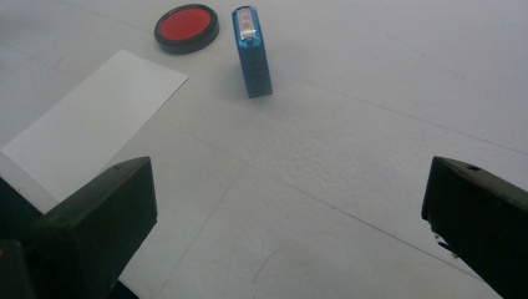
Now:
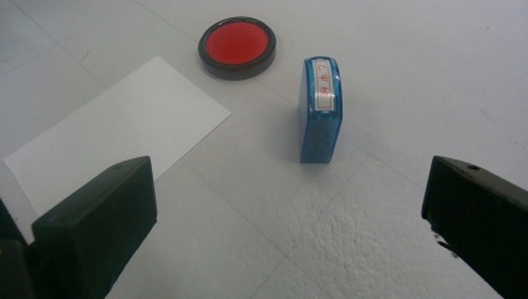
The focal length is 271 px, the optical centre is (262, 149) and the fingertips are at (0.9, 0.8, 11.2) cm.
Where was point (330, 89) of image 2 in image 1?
[250, 25]
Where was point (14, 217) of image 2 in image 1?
[16, 188]
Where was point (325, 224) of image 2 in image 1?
[274, 136]
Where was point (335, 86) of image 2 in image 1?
[255, 23]
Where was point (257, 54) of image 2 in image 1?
[203, 27]
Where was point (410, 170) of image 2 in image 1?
[337, 85]
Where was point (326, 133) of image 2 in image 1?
[257, 60]
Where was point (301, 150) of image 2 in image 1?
[246, 86]
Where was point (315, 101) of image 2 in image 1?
[241, 36]
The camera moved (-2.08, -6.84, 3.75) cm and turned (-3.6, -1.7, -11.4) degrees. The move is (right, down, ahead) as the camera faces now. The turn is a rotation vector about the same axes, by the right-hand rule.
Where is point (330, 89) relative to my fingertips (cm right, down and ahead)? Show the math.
In image 1: (250, 25)
Lens distortion: small
Without the rotation = (250, 25) rotated by (3.6, 1.7, 11.4) degrees = (285, 5)
Shift in y = 5 − 89 = -84 px
Pixels from centre = 5 − 149 = -144 px
Depth = (focal length × move down − pixels from centre × move ahead) ÷ shift = (271 × (-6.84) − (-144) × 3.75) ÷ (-84) = (-1853.64 − (-540)) ÷ (-84) = -1313.64 ÷ (-84) = 15.6 cm
Right of the camera = (x − centre x) × depth ÷ focal length = (330 − 262) × 15.6 ÷ 271 = 3.9 cm
Down from the camera = (y − centre y) × depth ÷ focal length = (89 − 149) × 15.6 ÷ 271 = -3.5 cm
Offset = (right, down, depth) − fingertips = (3.9, -3.5, 15.6) − (0.9, 0.8, 11.2) = (3.0, -4.3, 4.4) cm
Between the fingers? no
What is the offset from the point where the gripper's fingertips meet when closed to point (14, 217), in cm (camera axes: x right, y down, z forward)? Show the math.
In image 1: (16, 188)
Lens distortion: small
Without the rotation = (16, 188) rotated by (3.6, 1.7, 11.4) degrees = (29, 123)
Shift in y = 123 − 217 = -94 px
Pixels from centre = 123 − 149 = -26 px
Depth = (focal length × move down − pixels from centre × move ahead) ÷ shift = (271 × (-6.84) − (-26) × 3.75) ÷ (-94) = (-1853.64 − (-97.5)) ÷ (-94) = -1756.14 ÷ (-94) = 18.7 cm
Right of the camera ≈ -17.3 cm
Down from the camera ≈ 4.7 cm
Offset = (right, down, depth) − fingertips = (-17.3, 4.7, 18.7) − (0.9, 0.8, 11.2) = (-18.2, 3.9, 7.5) cm
Between the fingers? no
